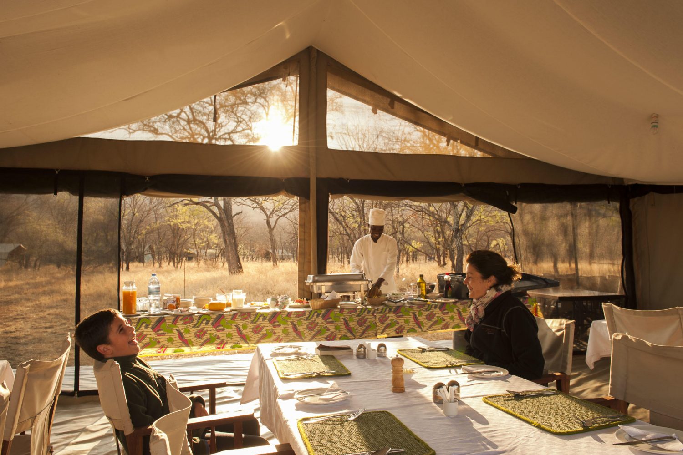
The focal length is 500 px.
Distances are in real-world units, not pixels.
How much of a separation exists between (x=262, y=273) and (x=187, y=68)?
2713 mm

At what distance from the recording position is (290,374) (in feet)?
6.69

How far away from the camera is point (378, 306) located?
14.1 ft

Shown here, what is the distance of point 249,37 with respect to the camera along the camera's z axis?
3.50 meters

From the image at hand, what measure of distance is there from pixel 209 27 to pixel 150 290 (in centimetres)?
235

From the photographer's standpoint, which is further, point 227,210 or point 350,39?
point 227,210

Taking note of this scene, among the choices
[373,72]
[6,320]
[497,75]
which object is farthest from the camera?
[373,72]

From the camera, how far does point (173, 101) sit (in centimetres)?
405

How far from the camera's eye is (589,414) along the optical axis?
4.97 feet

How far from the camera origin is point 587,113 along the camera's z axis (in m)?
3.56

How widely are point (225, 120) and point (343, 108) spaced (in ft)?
3.93

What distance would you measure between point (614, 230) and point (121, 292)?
5176 mm

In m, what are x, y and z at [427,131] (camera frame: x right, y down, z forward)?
(0.93, -1.04, 5.34)

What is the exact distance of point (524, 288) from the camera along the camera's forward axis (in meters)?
4.71

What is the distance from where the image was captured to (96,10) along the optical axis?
6.70 ft

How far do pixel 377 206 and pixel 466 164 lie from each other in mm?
1534

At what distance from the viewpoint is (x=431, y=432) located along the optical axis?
1411 millimetres

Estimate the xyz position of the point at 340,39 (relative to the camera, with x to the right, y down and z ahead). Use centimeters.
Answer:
(-1, -173, 458)

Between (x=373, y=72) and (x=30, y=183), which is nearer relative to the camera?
(x=30, y=183)

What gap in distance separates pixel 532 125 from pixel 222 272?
354cm

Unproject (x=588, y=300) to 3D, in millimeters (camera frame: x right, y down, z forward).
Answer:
(2538, 746, 5102)

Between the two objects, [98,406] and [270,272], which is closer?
[98,406]

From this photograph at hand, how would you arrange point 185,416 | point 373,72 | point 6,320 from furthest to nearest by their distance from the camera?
1. point 373,72
2. point 6,320
3. point 185,416
